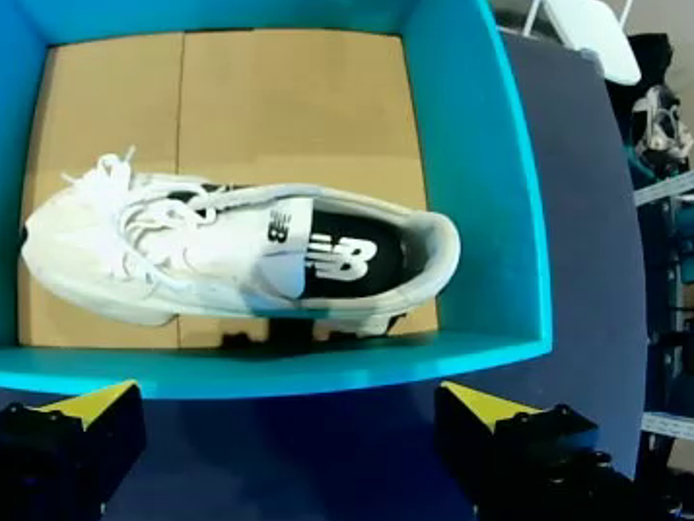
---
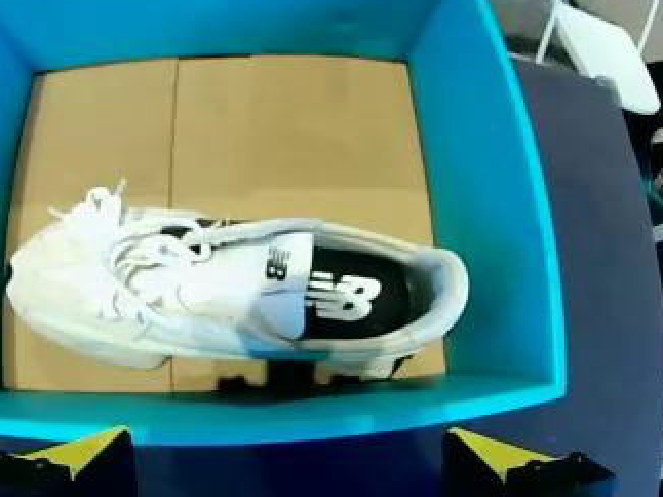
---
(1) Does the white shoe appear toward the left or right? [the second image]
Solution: left
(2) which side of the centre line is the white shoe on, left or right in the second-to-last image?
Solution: left
